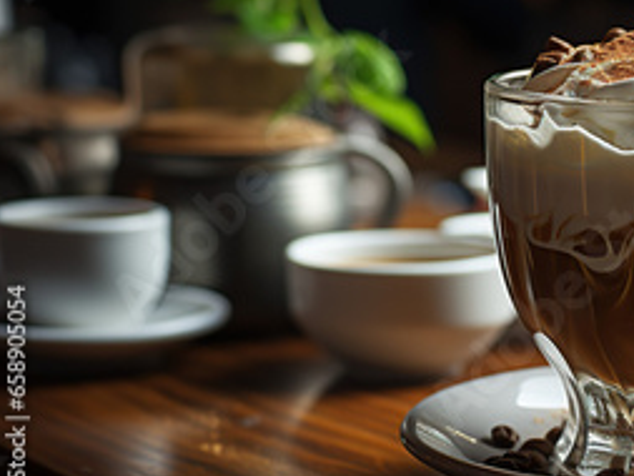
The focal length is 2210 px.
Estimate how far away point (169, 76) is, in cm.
79.0
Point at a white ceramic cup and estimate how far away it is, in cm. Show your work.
Position in the image: (399, 299)
Endpoints: (289, 289), (514, 314)
Size in the image = √((514 - 289)² + (314 - 289)²) = 226 px
Actual size ≈ 6.9 cm
Depth = focal length · actual size / size in the image = 2210 · 6.9 / 226 = 67.5 cm
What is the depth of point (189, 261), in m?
0.74
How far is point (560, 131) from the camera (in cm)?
52.7
